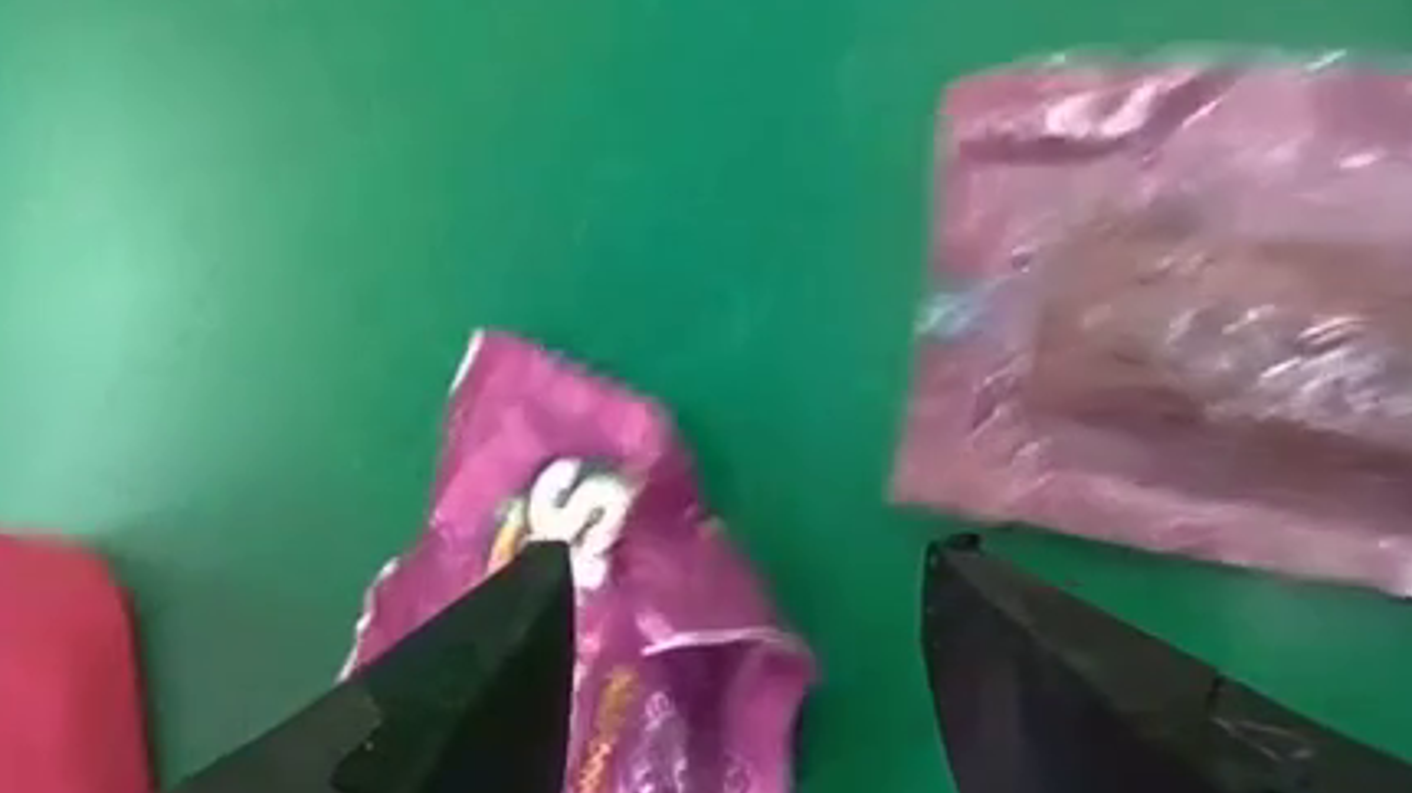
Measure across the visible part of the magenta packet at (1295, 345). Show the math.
Real size ≈ 6.0 cm
Opposite edges: (1293, 571), (1298, 66)
Size in the image = √((1298 - 1293)² + (571 - 66)²) = 505 px
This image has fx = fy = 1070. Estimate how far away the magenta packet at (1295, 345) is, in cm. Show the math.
Distance = focal length × real size / size in the image = 1070 × 6.0 / 505 = 12.7 cm
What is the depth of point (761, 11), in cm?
15.6
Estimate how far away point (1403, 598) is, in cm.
11.8
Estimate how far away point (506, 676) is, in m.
0.077
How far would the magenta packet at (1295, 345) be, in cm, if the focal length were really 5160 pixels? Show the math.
Distance = focal length × real size / size in the image = 5160 × 6.0 / 505 = 61.3 cm
